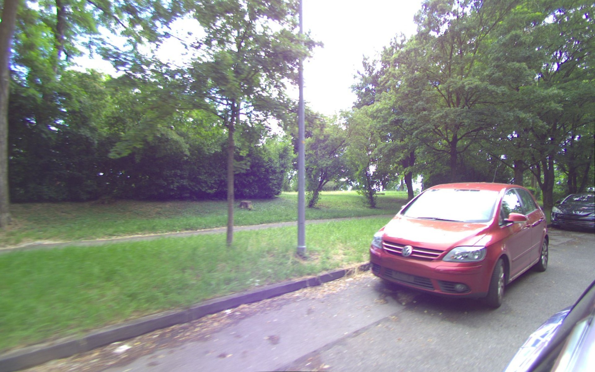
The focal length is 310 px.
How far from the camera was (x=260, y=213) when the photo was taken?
1373cm

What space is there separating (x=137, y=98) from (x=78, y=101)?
814cm

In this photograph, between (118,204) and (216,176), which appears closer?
(118,204)

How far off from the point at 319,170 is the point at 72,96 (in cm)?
1274

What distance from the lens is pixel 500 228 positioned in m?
4.15

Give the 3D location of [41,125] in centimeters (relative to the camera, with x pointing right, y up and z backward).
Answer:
(-835, 180, -1017)

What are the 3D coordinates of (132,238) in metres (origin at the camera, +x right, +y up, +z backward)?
(-4.49, -1.49, -8.55)

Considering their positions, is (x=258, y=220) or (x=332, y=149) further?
(x=332, y=149)

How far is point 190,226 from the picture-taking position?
416 inches

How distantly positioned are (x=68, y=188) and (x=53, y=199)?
63 centimetres

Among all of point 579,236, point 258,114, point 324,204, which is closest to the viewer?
point 258,114

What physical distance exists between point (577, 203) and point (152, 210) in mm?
16271

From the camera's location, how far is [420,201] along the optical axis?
18.0 ft

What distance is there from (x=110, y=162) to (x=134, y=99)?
10.1 meters

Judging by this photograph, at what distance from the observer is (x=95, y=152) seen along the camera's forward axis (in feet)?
42.4

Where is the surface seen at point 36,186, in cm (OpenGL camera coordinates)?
(-930, -15, -1113)

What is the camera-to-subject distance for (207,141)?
14.4 metres

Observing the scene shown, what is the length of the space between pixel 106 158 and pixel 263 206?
720 cm

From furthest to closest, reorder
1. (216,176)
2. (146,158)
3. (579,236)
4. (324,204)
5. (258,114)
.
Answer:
(324,204)
(216,176)
(146,158)
(579,236)
(258,114)

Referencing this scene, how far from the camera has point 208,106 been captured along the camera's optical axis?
20.5 ft

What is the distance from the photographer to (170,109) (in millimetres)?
6102

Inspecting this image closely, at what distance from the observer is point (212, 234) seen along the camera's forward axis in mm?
8149

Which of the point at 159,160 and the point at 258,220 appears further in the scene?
the point at 159,160
